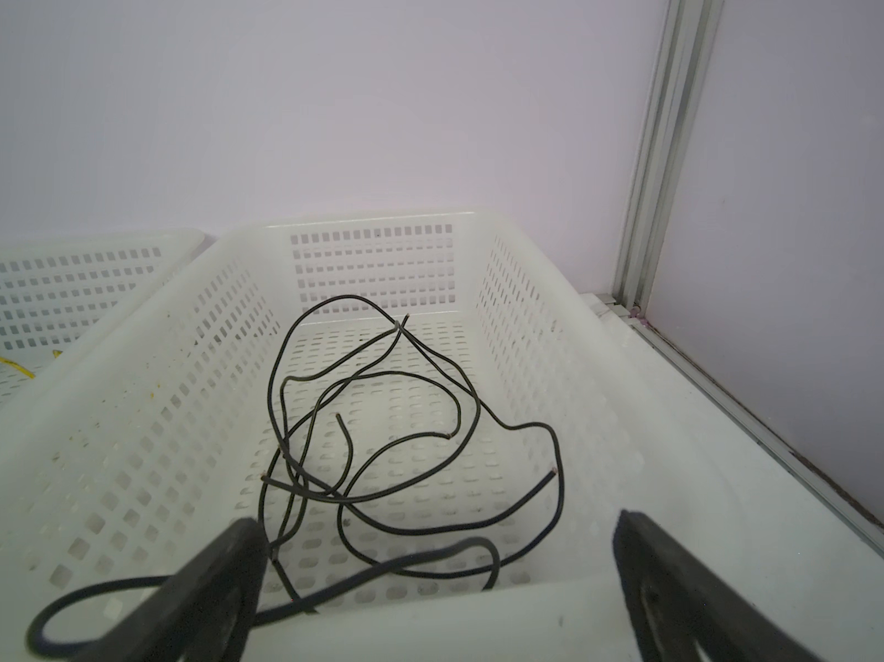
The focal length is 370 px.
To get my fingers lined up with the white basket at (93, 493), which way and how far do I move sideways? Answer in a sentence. Measured sideways from the fingers, the position of the white basket at (93, 493) is 15 centimetres to the left.
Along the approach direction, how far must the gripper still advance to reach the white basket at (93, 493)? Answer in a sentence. The approach depth from the fingertips to the white basket at (93, 493) is about 5 centimetres.
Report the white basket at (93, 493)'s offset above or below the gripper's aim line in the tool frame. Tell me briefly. The gripper should go 5 centimetres down.
